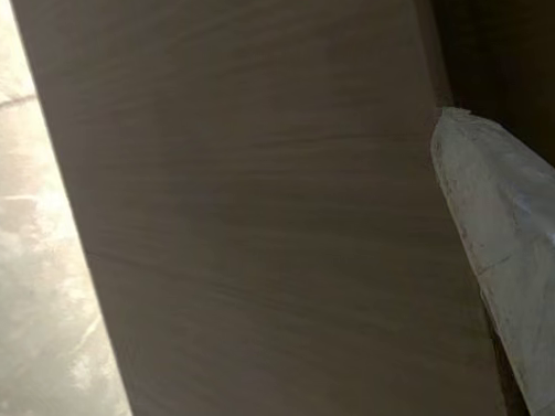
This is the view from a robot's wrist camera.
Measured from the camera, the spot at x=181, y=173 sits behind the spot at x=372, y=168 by 7cm.
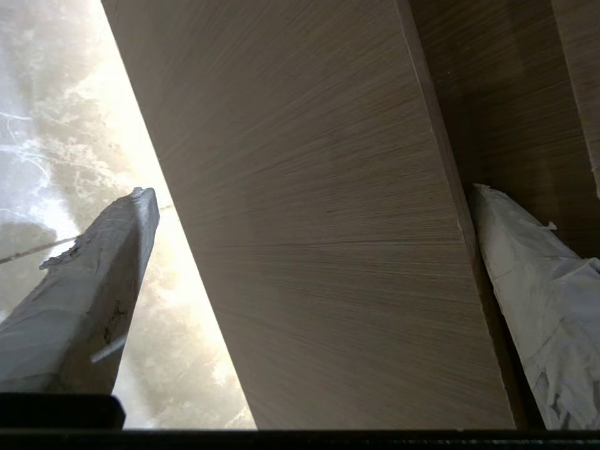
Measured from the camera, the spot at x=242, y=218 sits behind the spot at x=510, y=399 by 9cm.
